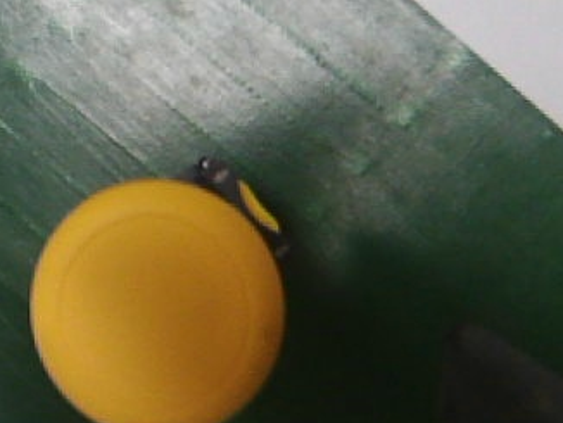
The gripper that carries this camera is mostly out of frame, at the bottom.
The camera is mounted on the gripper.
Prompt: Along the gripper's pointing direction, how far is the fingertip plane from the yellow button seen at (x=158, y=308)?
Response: around 1.6 centimetres

